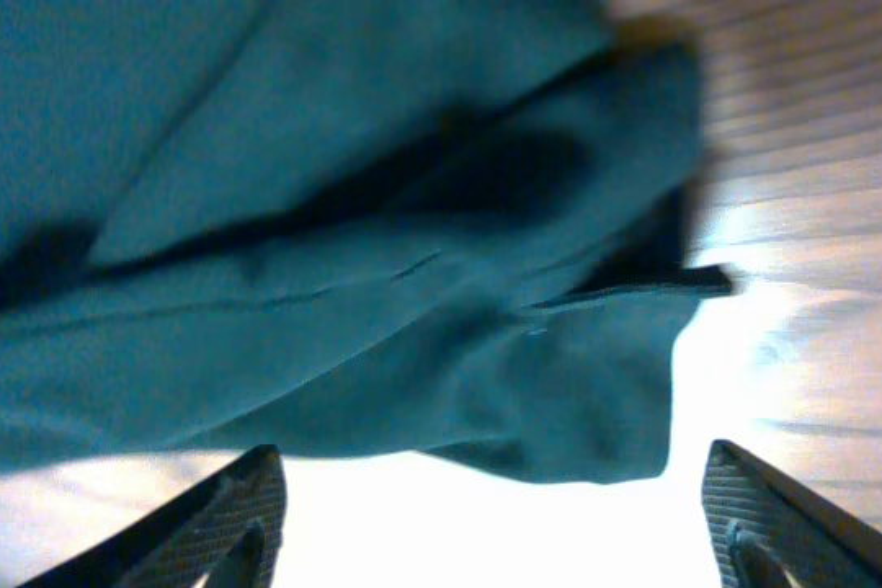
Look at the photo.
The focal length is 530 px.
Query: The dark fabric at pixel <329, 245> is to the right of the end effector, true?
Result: no
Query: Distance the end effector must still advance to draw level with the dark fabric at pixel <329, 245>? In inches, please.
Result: approx. 2.9 in
